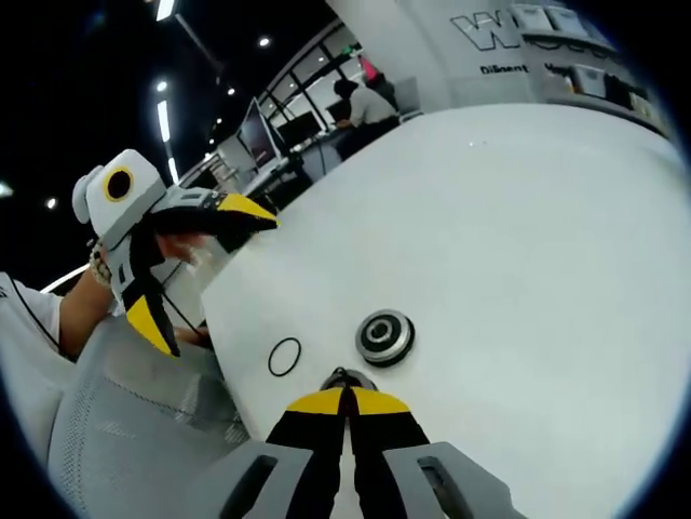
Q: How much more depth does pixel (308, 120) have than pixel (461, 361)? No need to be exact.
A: 2.2m
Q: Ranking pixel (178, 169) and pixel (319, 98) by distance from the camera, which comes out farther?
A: pixel (178, 169)
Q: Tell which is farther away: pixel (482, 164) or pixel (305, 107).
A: pixel (305, 107)
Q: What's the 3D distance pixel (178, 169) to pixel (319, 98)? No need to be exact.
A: 3.3m
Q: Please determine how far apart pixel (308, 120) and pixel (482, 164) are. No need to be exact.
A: 2.8m
